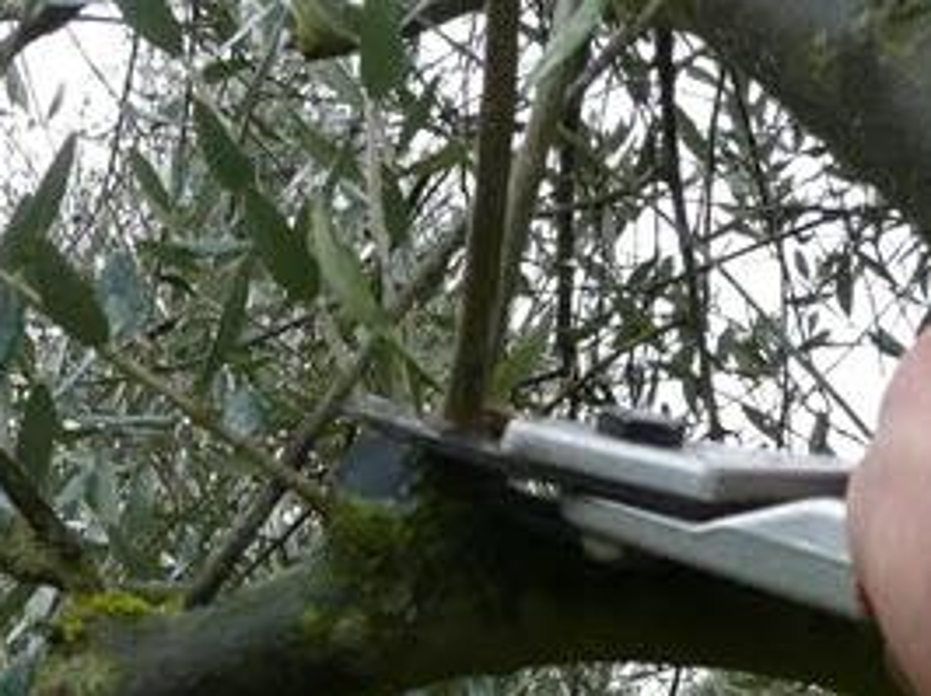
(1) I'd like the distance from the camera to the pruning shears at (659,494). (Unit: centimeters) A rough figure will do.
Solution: The pruning shears at (659,494) sits about 81 centimeters away.
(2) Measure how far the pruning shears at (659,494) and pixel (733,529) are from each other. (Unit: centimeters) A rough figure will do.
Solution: Close to 2 centimeters.
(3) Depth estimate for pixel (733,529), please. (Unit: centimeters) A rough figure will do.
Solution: Looks like 80 centimeters.
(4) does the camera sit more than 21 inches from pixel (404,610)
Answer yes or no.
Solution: Yes
